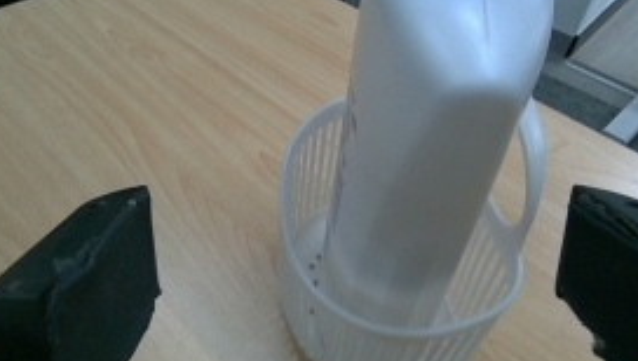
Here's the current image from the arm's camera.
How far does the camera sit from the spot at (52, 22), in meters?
~0.47 meters
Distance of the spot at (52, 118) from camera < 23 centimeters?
no
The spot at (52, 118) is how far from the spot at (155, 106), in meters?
~0.08 meters
